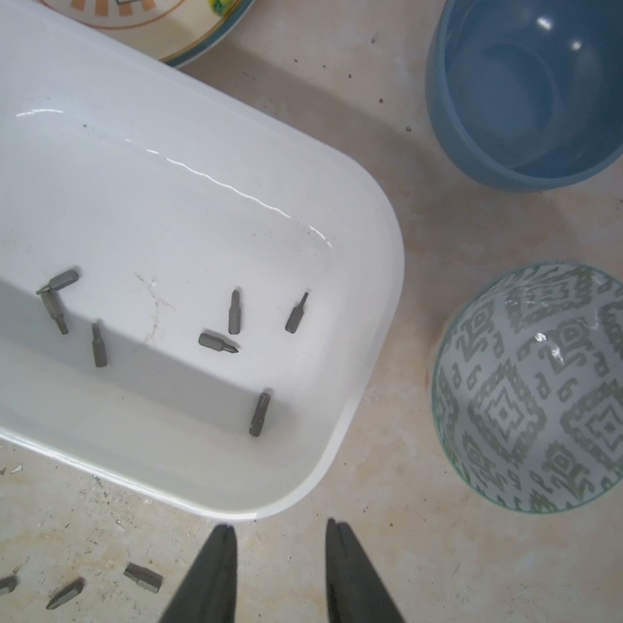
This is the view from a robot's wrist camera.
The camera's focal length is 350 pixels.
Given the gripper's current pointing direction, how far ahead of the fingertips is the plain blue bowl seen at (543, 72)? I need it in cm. The plain blue bowl seen at (543, 72): 19.2 cm.
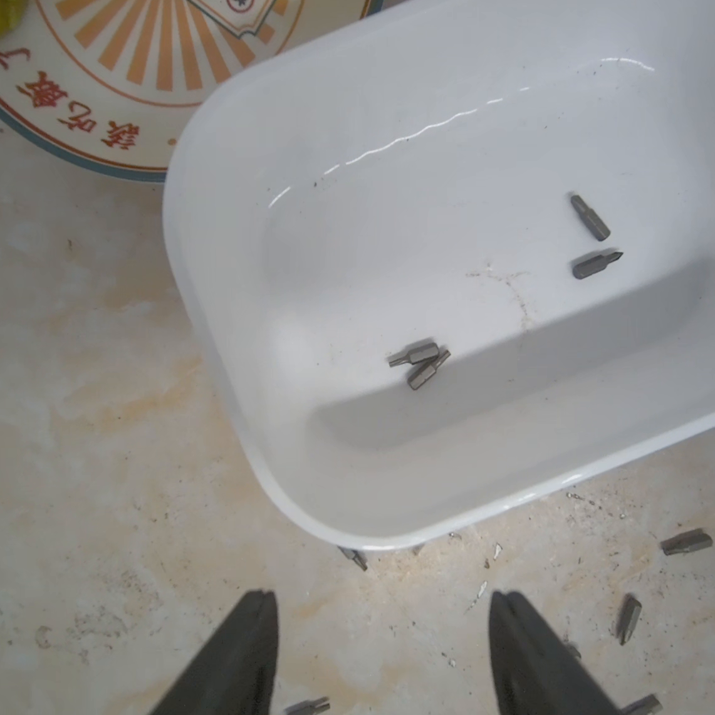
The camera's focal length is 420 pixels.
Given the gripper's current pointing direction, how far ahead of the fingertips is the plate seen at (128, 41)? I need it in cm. The plate seen at (128, 41): 16.5 cm.
